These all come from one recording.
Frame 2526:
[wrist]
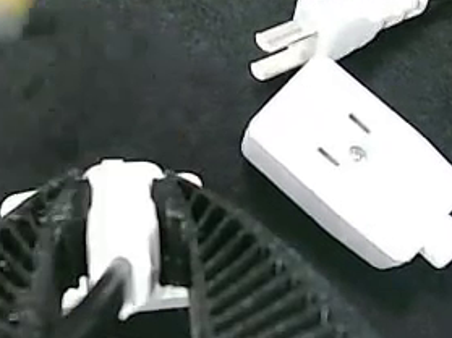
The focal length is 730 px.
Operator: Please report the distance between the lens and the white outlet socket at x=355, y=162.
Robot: 178 mm
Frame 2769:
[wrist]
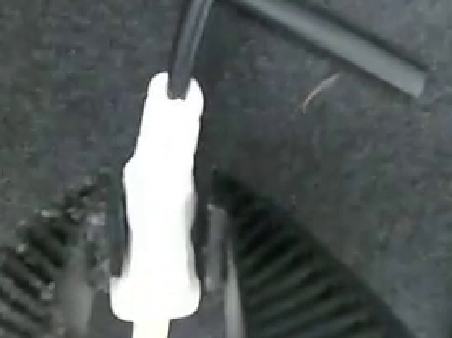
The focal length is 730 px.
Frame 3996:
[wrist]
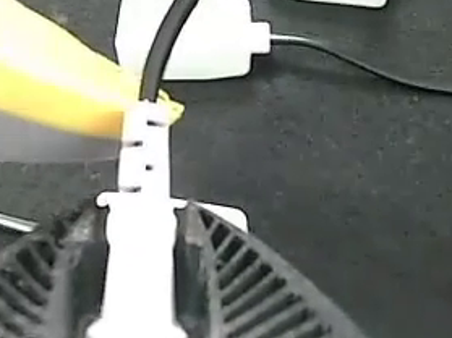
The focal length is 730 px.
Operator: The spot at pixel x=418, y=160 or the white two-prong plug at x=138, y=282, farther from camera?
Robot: The spot at pixel x=418, y=160
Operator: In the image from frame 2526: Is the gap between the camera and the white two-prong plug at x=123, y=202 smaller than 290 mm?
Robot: Yes
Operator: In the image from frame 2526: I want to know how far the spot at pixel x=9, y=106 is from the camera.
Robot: 200 mm
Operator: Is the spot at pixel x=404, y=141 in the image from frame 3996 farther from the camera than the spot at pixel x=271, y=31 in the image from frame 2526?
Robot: Yes
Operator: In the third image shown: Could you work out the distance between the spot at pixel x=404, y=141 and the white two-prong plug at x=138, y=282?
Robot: 163 mm
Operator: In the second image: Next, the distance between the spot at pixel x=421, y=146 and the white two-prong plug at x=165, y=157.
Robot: 45 mm
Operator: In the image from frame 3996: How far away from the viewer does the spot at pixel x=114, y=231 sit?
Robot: 121 mm
